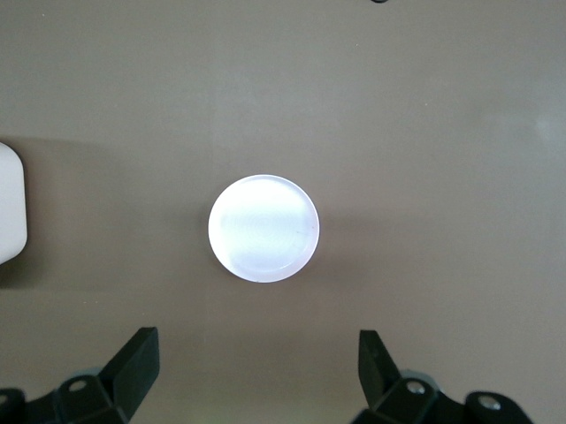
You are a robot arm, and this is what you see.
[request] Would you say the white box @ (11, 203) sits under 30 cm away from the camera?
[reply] Nope.
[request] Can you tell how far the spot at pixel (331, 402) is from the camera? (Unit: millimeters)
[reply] About 653 mm.
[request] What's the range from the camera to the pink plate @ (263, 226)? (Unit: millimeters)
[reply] About 587 mm.
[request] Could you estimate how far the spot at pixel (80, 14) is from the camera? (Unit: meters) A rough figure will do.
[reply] About 0.52 m.
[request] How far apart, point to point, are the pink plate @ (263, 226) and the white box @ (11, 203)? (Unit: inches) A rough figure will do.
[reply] About 15 in.
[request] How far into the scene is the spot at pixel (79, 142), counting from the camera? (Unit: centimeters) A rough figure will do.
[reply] About 55 cm.
